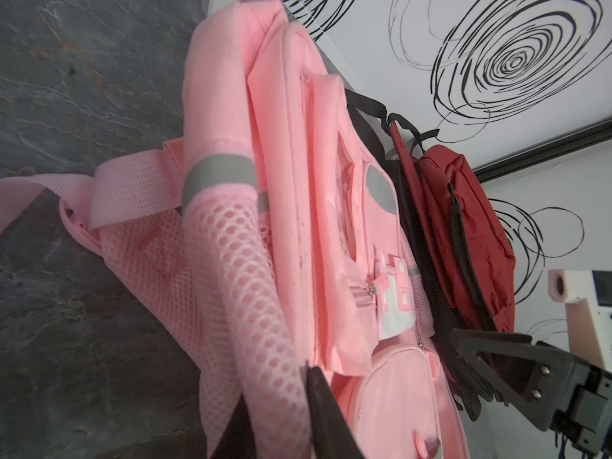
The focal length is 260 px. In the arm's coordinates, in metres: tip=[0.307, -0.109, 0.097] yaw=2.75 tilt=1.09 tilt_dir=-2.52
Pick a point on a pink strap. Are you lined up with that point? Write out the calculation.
Pink strap: pixel (132, 190)
Where the gripper would land if lowered vertically: (178, 365)
Error right in the picture ≈ -0.053 m
Error up in the picture ≈ 0.072 m
Picture right, in the arm's axes = (cos(yaw), sin(yaw)) = (cos(2.75), sin(2.75)) = (-0.924, 0.382)
Picture up, in the arm's axes = (-sin(yaw), cos(yaw)) = (-0.382, -0.924)
Move = error right · picture right + error up · picture up = -0.053 · (-0.924, 0.382) + 0.072 · (-0.382, -0.924) = (0.021, -0.087) m
New position = tip + move = (0.307, -0.109) + (0.021, -0.087) = (0.328, -0.196) m
Distance to move = √(0.021² + (-0.087)²) = 0.089 m
Lined up (within 0.02 m)? 0.089 ≥ 0.02, so no
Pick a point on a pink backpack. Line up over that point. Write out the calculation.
Pink backpack: pixel (268, 142)
Where the gripper would land if lowered vertically: (178, 365)
Error right in the picture ≈ -0.020 m (as if seen from straight overhead; perspective puts the point's pixel right of the landing spot)
Error up in the picture ≈ 0.085 m
Picture right, in the arm's axes = (cos(yaw), sin(yaw)) = (cos(2.75), sin(2.75)) = (-0.924, 0.382)
Picture up, in the arm's axes = (-sin(yaw), cos(yaw)) = (-0.382, -0.924)
Move = error right · picture right + error up · picture up = -0.020 · (-0.924, 0.382) + 0.085 · (-0.382, -0.924) = (-0.014, -0.086) m
New position = tip + move = (0.307, -0.109) + (-0.014, -0.086) = (0.293, -0.195) m
Distance to move = √((-0.014)² + (-0.086)²) = 0.087 m
Lined up before the move (within 0.02 m)? 0.087 ≥ 0.02, so no
